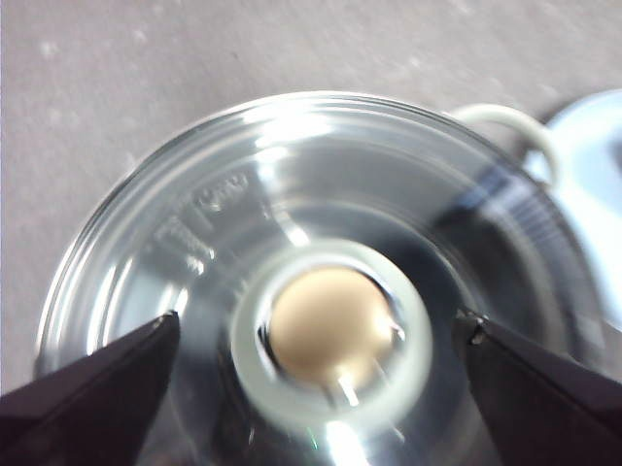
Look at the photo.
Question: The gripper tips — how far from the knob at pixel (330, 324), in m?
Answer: Something like 0.014 m.

